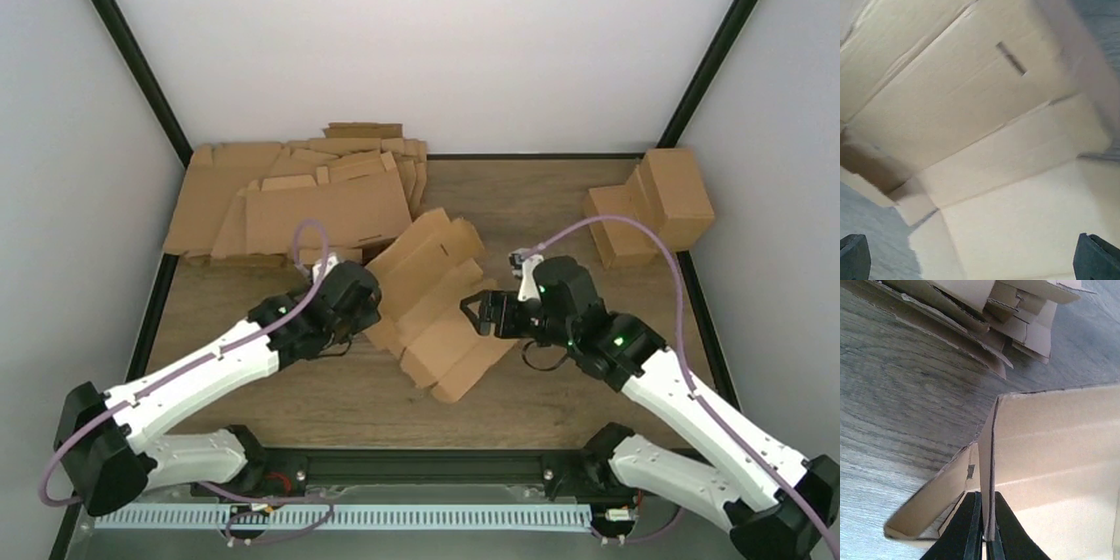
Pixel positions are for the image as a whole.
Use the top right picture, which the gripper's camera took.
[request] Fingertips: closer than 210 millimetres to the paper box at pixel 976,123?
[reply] Yes.
